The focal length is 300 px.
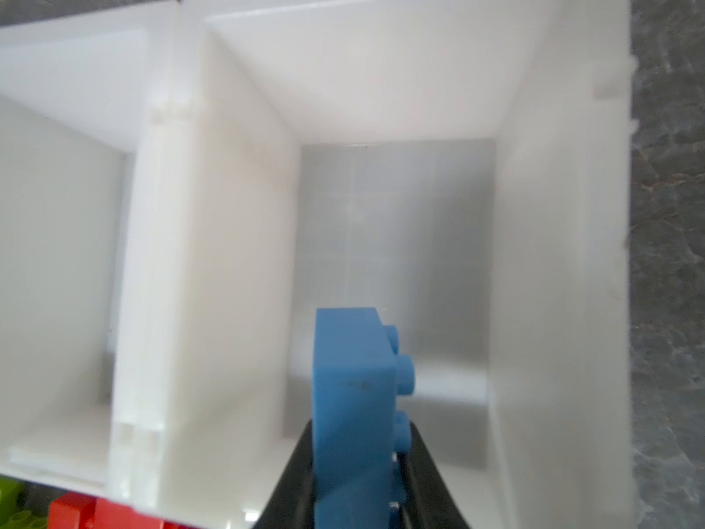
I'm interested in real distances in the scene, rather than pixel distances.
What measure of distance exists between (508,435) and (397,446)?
6.6 cm

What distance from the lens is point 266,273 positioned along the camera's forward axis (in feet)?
0.416

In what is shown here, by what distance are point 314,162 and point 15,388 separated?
171 mm

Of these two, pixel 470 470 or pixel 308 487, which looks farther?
pixel 470 470

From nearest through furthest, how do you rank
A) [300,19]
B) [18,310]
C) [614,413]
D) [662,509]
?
[614,413] → [300,19] → [662,509] → [18,310]

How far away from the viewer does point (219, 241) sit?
0.319 ft

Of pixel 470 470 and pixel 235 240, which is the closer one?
pixel 235 240

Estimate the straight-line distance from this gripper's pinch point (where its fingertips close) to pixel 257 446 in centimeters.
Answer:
5.3

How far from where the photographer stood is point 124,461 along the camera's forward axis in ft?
0.277

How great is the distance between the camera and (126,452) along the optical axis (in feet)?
0.277

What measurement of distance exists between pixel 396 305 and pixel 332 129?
8.5 cm

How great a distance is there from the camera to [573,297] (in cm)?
6.4

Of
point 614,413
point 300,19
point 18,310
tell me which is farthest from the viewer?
point 18,310

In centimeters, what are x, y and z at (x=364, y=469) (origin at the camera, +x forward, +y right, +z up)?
(6.6, 0.3, -4.2)

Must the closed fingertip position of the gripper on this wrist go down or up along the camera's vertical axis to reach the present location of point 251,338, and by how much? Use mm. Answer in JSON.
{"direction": "up", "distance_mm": 24}

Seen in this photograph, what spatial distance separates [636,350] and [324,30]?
0.168 meters

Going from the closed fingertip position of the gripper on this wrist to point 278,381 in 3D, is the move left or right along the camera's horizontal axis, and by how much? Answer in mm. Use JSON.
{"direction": "left", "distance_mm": 37}

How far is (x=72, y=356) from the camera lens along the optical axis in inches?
6.50

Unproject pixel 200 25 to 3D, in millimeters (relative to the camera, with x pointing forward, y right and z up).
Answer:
(90, -45, 67)

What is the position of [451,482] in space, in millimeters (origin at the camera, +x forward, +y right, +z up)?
(127, 43, -89)

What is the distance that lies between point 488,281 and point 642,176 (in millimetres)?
80

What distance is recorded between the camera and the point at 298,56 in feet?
0.318

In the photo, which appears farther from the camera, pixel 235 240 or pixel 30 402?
pixel 30 402

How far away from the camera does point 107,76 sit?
0.384 feet

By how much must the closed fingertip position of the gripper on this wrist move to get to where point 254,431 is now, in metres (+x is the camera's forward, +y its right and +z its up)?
(0.027, -0.042, -0.012)

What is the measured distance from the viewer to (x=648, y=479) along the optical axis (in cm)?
11.9

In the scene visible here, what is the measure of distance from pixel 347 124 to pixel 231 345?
0.326 feet
